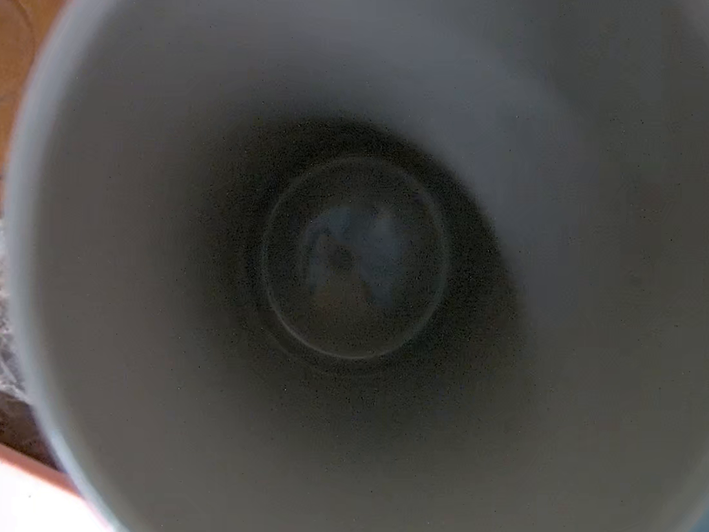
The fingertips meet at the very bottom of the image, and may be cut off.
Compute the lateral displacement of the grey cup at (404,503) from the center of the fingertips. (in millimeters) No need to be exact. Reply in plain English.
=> Roughly 9 millimeters to the right.
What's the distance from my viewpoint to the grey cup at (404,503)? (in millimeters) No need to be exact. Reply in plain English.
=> About 65 millimeters from the camera.
